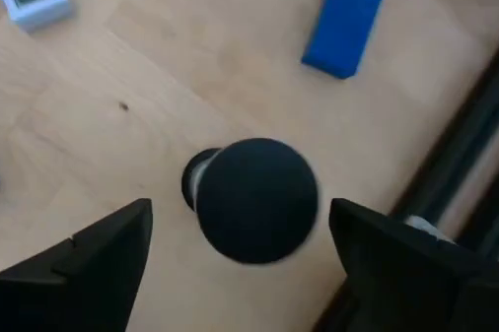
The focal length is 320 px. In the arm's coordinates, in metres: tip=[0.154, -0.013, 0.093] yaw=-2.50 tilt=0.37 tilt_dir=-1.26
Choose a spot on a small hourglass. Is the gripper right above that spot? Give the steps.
Small hourglass: at (256, 199)
Spot straight below the gripper: (240, 209)
Gap right in the image ≈ 0.003 m
Gap up in the image ≈ 0.005 m
Image right, in the arm's axes = (cos(yaw), sin(yaw)) = (cos(-2.50), sin(-2.50)) = (-0.801, -0.598)
Image up, in the arm's axes = (-sin(yaw), cos(yaw)) = (0.598, -0.801)
Move = gap right · image right + gap up · image up = 0.003 · (-0.801, -0.598) + 0.005 · (0.598, -0.801) = (0.001, -0.006) m
Goal = tip + move = (0.154, -0.013) + (0.001, -0.006) = (0.155, -0.019) m
Length of the move = √(0.001² + (-0.006)²) = 0.006 m
Lined up (within 0.02 m)? 0.006 < 0.02, so yes
